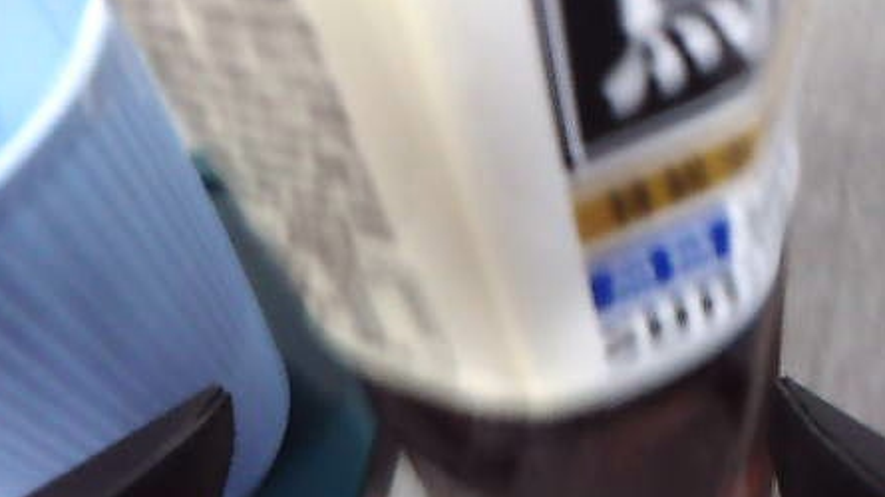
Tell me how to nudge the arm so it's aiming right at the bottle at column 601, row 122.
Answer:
right: 0.008 m, up: 0.051 m
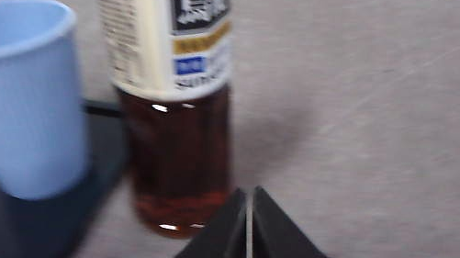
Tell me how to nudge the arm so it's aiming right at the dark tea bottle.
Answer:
left: 0.036 m, up: 0.026 m
